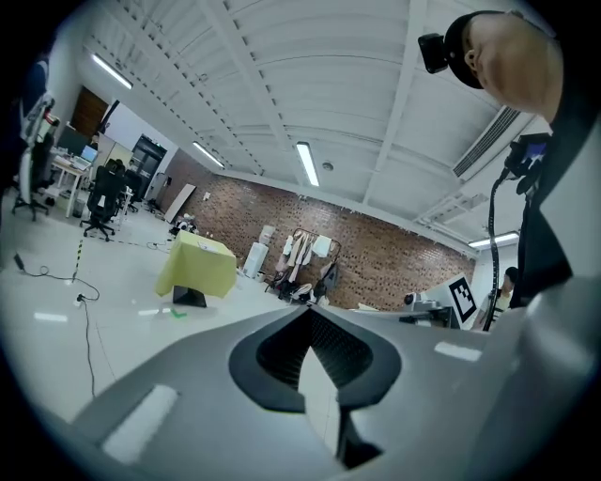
**Please report the distance between the lens and the spot at pixel (407, 289).**
About 2.69 metres.

**Is the spot at pixel (375, 297) farther from the camera than the spot at pixel (343, 123), or is it the other way around?**
The spot at pixel (375, 297).

**Taking depth into account, what's the distance between the clothed table at (197, 265) and the spot at pixel (415, 173)? If it isn't there, say "n/a".**
About 3.23 metres.

